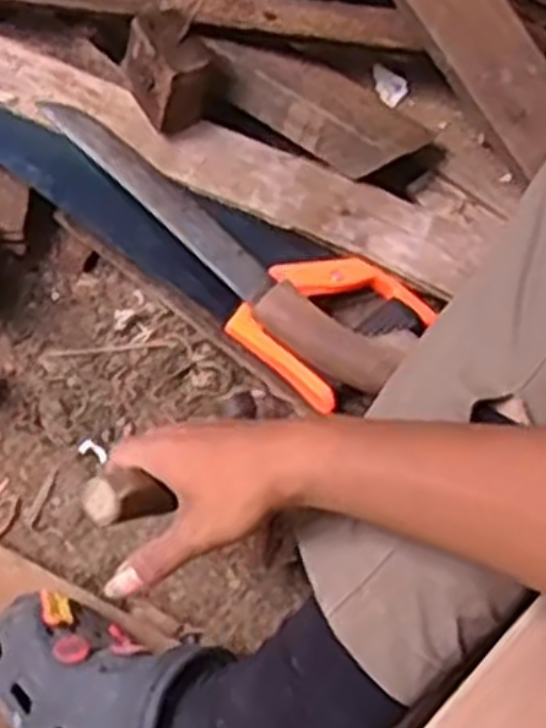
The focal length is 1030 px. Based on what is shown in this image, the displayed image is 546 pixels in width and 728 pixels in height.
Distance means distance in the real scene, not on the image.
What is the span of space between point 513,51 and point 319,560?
1.320 ft

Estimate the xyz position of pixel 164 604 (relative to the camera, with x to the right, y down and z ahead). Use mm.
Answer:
(-78, 171, 762)

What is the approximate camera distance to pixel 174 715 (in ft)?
1.919

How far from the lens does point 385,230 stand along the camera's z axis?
797 mm

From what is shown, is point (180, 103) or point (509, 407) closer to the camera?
point (509, 407)

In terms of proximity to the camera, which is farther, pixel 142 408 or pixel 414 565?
pixel 142 408

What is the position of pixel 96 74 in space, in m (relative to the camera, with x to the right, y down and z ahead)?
(-0.142, -0.232, 0.805)

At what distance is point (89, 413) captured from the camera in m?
0.802

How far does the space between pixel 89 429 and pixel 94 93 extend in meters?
0.264

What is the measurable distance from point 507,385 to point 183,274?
328mm

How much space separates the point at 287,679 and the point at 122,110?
453 millimetres

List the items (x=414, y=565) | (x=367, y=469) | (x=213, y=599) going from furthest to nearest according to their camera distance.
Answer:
(x=213, y=599)
(x=414, y=565)
(x=367, y=469)

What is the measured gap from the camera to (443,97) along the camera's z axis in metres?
0.818

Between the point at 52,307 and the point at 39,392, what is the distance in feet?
0.237

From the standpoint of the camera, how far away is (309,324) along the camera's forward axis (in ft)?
2.445

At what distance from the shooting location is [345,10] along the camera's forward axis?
30.67 inches

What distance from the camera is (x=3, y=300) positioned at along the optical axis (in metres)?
0.821

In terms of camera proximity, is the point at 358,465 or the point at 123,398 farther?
the point at 123,398

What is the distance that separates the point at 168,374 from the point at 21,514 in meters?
0.154

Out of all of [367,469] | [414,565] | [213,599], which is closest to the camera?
[367,469]

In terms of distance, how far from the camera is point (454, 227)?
0.794m

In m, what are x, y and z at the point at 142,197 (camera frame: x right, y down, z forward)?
(-0.100, -0.127, 0.777)

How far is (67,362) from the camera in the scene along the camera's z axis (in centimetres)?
81.1
